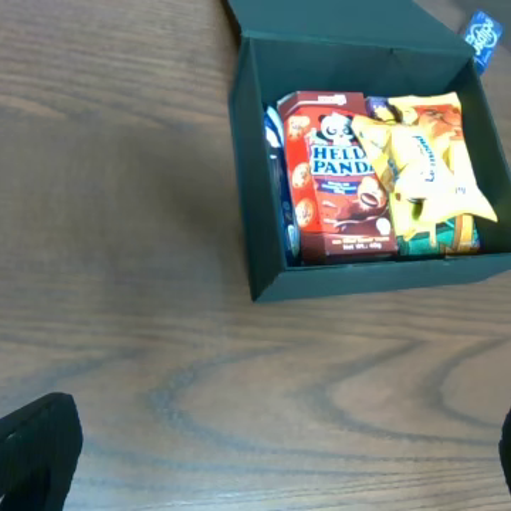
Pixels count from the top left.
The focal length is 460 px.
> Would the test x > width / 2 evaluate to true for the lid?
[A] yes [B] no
[A]
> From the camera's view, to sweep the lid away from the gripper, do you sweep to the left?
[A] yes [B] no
[B]
